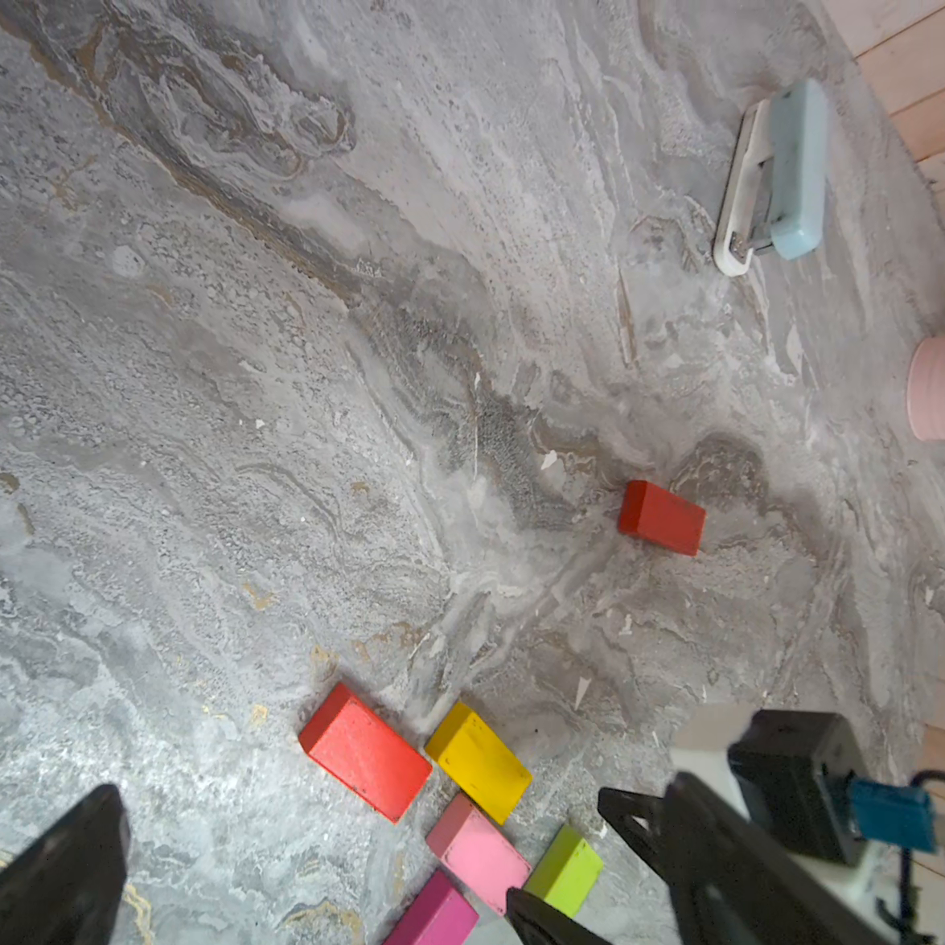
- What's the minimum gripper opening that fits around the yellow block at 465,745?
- 2.9 centimetres.
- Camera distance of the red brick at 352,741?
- 23.4 centimetres.
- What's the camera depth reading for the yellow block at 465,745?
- 26.5 centimetres.
